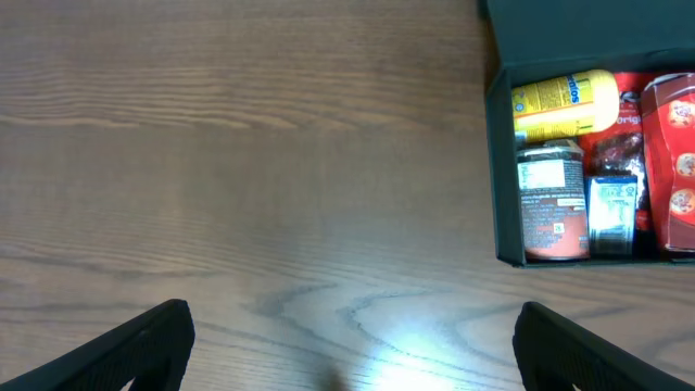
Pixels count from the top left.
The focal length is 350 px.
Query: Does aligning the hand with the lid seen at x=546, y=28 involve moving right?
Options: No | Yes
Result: Yes
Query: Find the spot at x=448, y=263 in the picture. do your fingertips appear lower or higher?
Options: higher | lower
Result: lower
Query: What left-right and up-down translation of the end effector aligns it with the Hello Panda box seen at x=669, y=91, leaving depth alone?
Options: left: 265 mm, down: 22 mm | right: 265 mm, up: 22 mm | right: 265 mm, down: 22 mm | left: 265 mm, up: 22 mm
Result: right: 265 mm, up: 22 mm
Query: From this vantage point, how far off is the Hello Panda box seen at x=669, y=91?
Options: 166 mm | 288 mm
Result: 288 mm
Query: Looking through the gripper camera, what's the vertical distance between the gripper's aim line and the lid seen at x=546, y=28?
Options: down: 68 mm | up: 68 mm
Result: up: 68 mm
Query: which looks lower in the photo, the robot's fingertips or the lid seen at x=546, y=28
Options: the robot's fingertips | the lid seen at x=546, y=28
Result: the robot's fingertips
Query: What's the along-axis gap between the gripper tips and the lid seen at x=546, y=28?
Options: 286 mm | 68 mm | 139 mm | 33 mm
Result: 286 mm
